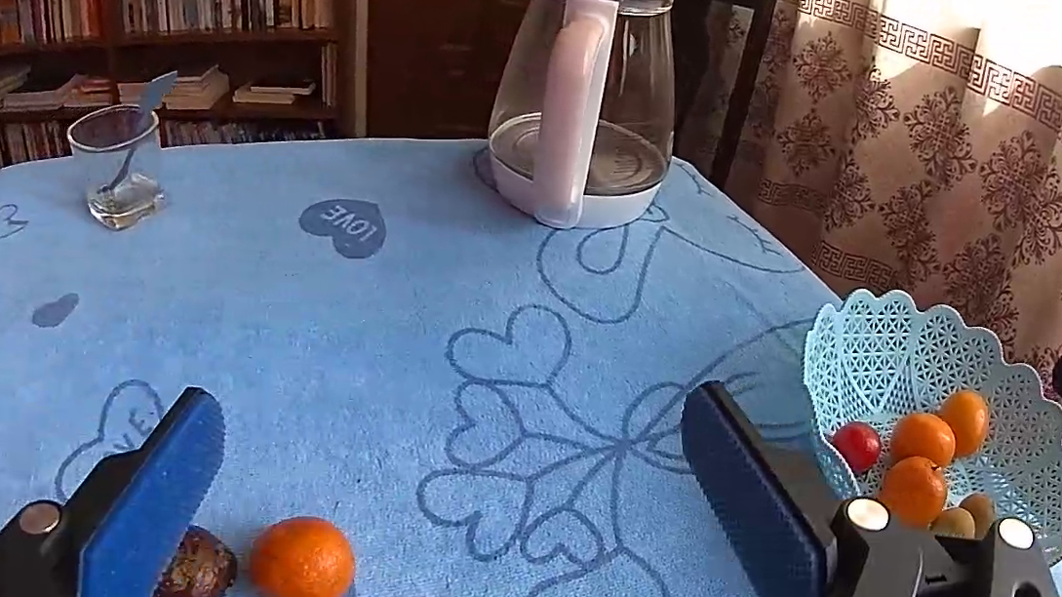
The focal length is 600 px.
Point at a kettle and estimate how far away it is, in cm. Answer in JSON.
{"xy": [612, 73], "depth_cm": 42.6}
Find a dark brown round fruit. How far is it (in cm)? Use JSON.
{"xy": [201, 571], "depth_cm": 18.6}
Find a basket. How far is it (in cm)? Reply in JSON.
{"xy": [884, 360], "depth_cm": 30.6}
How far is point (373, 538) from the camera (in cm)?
22.8
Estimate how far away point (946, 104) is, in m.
0.68
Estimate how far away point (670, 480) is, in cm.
26.0
